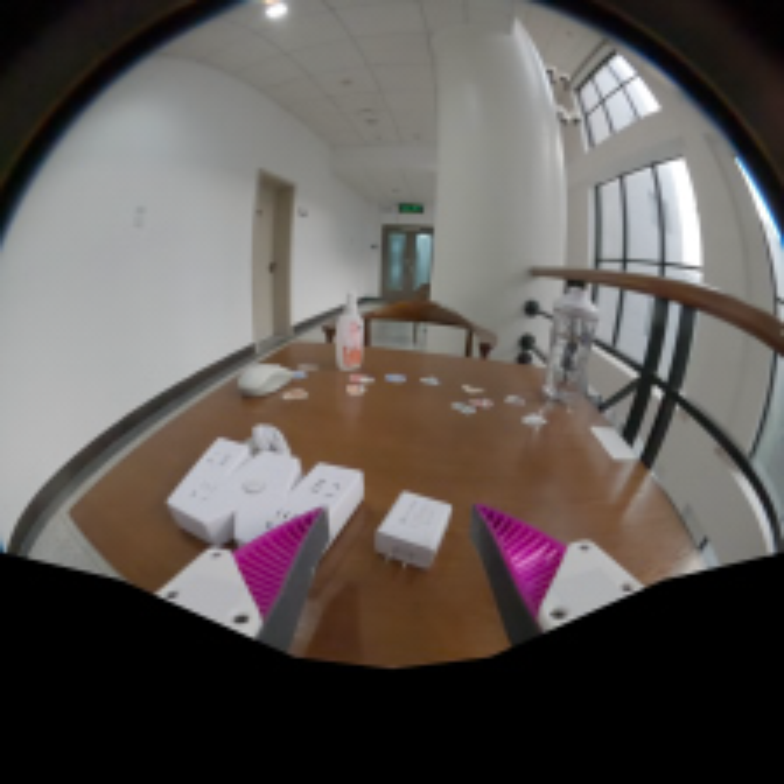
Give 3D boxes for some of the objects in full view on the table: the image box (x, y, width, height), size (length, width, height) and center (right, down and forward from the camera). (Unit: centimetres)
- white power adapter: [374, 490, 78, 77]; [5.1, 4.6, 2.8]; [1.7, 10.9, 22.1] cm

